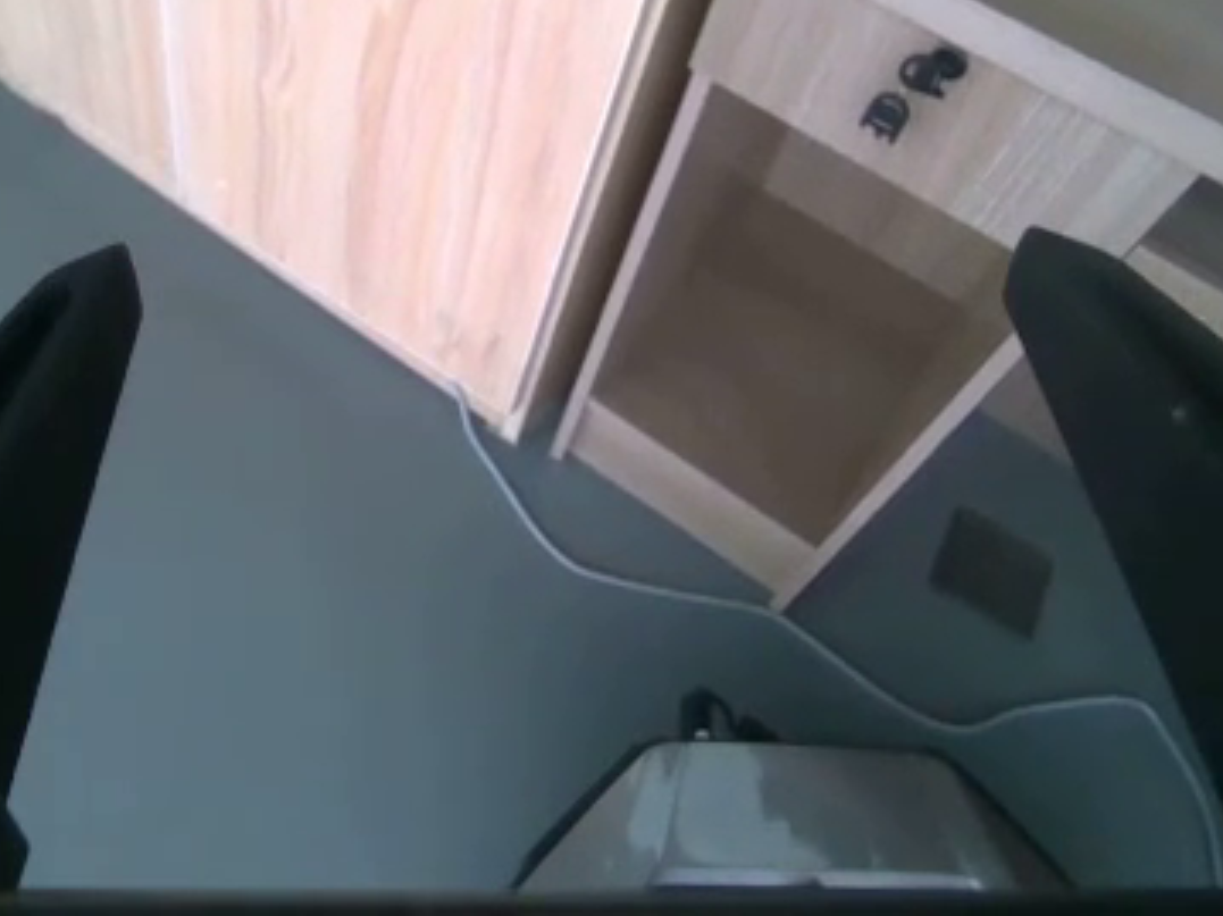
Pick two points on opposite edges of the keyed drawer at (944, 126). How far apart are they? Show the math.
Physical span ≈ 28.2 cm
Endpoints: (714, 6), (1143, 230)
Span in the image = √((1143 - 714)² + (230 - 6)²) = 484 px
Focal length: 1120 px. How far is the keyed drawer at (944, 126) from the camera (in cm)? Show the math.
Distance from the camera = focal length · physical span / span in the image = 1120 · 28.2 / 484 = 65.3 cm
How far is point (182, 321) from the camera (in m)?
1.214
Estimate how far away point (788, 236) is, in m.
1.209
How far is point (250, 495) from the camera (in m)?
1.107
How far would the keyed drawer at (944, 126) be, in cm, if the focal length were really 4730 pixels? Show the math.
Distance from the camera = focal length · physical span / span in the image = 4730 · 28.2 / 484 = 275.6 cm
